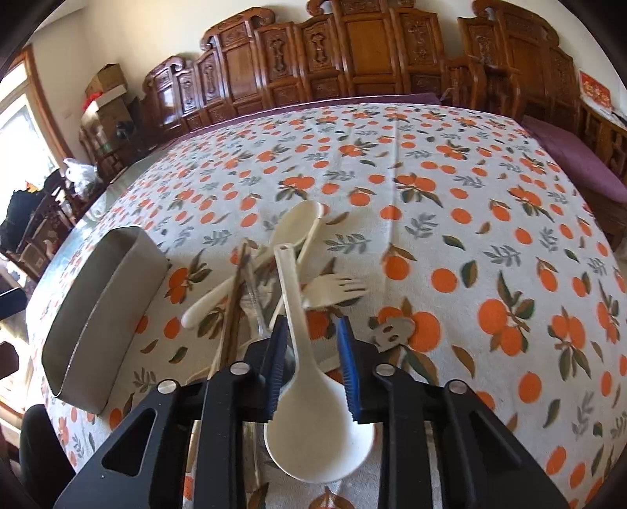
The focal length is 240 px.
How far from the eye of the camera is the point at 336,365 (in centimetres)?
13.7

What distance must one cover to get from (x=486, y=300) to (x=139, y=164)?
1077mm

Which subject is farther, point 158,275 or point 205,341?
point 158,275

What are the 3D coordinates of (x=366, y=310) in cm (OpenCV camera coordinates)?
(3.6, 3.1, 15.7)

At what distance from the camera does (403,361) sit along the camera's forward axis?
129mm

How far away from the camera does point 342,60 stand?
82.8 centimetres

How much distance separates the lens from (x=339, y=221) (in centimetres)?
21.8

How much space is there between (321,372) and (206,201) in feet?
0.914

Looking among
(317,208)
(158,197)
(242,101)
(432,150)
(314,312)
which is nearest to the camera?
(314,312)

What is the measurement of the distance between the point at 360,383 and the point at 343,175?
24.2 cm

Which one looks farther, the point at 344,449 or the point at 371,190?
the point at 371,190

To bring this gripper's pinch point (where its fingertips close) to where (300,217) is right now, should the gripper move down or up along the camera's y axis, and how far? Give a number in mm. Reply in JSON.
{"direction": "up", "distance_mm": 78}

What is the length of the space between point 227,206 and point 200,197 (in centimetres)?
7.7

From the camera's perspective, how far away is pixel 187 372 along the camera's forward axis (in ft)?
0.500

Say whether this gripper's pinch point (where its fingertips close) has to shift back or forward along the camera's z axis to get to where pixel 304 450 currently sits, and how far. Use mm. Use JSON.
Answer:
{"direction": "back", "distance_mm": 37}

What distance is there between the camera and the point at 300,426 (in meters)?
0.105

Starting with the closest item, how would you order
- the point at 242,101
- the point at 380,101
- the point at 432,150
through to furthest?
the point at 432,150
the point at 380,101
the point at 242,101

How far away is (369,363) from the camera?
8.2 centimetres

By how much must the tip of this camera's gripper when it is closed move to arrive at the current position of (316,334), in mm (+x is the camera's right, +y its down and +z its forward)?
(2, 9, 25)

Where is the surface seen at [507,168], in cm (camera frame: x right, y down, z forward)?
(25.7, -12.6, 22.1)

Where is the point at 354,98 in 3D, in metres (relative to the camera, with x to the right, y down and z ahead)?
(0.190, -0.739, 0.877)

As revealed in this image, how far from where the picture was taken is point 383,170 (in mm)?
258

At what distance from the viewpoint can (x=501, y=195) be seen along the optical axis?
194mm

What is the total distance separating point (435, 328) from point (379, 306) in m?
0.041

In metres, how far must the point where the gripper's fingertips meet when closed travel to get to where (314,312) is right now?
0.036

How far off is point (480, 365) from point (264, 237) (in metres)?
0.207

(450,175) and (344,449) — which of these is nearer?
(344,449)
